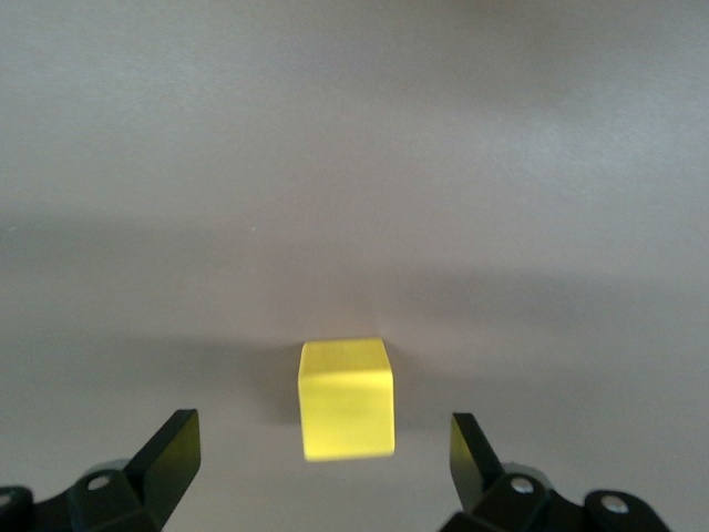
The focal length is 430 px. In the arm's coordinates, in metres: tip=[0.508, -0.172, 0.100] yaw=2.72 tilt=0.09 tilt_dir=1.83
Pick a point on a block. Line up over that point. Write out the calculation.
Block: pixel (346, 379)
Where the gripper would land: (328, 332)
Error right in the picture ≈ 0.010 m
Error up in the picture ≈ -0.012 m
Picture right, in the arm's axes = (cos(yaw), sin(yaw)) = (cos(2.72), sin(2.72)) = (-0.912, 0.409)
Picture up, in the arm's axes = (-sin(yaw), cos(yaw)) = (-0.409, -0.912)
Move = error right × picture right + error up × picture up = 0.010 × (-0.912, 0.409) + (-0.012) × (-0.409, -0.912) = (-0.004, 0.015) m
Goal = tip + move = (0.508, -0.172) + (-0.004, 0.015) = (0.504, -0.157) m
Distance to move = √((-0.004)² + 0.015²) = 0.016 m
Lined up already (within 0.02 m)? 0.016 < 0.02, so yes
